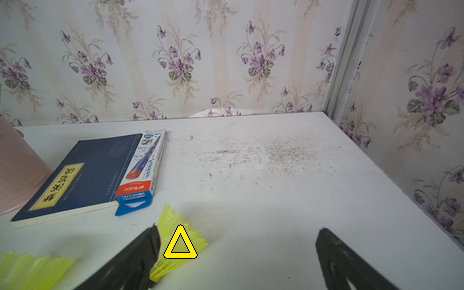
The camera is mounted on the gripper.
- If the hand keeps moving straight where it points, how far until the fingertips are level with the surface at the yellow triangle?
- About 5.4 cm.
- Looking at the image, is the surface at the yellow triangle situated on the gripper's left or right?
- Left.
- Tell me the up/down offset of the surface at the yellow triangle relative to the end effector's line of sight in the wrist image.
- 8.3 cm down.
